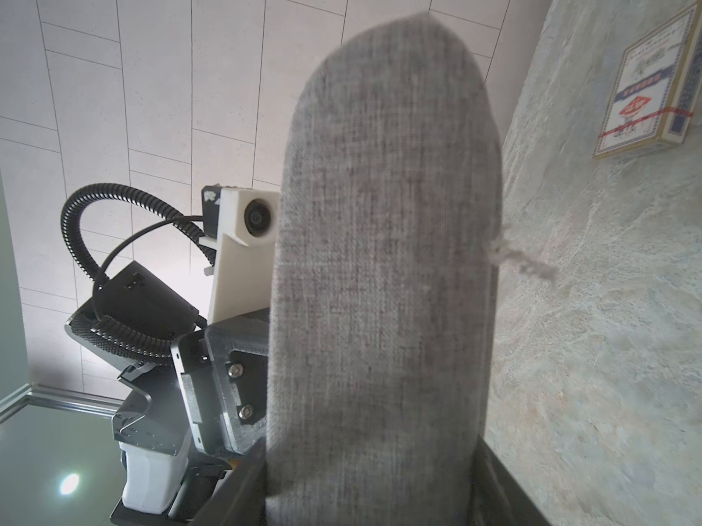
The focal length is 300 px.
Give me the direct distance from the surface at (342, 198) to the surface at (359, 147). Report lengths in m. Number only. 0.011
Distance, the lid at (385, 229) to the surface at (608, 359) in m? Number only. 0.274
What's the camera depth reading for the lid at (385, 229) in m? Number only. 0.064
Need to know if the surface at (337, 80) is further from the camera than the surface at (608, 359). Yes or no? No.
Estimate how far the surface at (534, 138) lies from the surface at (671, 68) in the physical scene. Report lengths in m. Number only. 0.185
